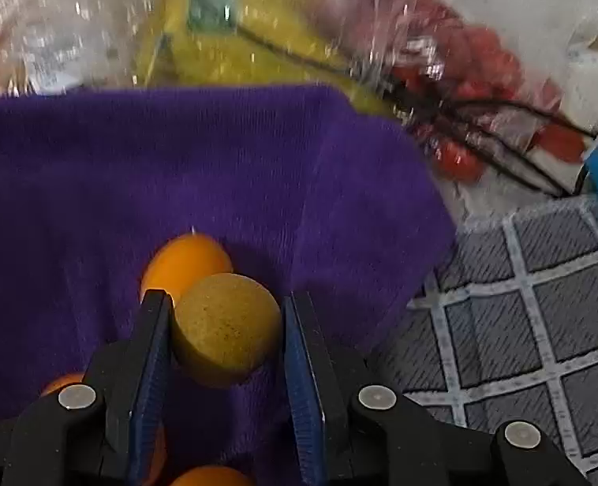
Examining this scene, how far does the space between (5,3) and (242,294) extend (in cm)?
21.3

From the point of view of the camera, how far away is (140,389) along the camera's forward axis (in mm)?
82

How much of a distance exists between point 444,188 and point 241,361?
0.463 ft

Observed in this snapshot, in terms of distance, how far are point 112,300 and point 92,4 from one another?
0.15 m

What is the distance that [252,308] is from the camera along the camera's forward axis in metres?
0.11

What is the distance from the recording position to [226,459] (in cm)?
14.3

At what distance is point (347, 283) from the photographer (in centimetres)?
15.0

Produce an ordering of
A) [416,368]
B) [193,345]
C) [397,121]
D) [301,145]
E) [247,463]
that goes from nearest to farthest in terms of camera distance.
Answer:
[193,345] < [247,463] < [416,368] < [301,145] < [397,121]

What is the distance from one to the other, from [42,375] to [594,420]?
0.20 m

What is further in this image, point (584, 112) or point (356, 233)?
point (584, 112)

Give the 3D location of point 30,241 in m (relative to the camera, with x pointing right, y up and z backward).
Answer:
(-0.114, -0.002, -0.185)

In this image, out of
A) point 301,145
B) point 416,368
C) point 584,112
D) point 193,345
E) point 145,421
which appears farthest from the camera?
point 584,112

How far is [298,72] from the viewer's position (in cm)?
21.3

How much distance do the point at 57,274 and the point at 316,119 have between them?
0.12 m

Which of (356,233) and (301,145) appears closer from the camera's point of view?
(356,233)

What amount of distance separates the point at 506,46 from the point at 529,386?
0.575 feet

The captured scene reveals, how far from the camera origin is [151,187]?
0.20 metres

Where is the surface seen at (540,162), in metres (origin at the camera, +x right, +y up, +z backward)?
(0.123, 0.036, -0.223)

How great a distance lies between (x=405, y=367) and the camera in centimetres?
16.6

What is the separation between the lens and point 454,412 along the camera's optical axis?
0.524 feet

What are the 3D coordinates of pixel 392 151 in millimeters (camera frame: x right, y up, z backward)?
(37, 35, -184)

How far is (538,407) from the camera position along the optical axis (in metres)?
0.16

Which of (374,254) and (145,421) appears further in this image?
(374,254)
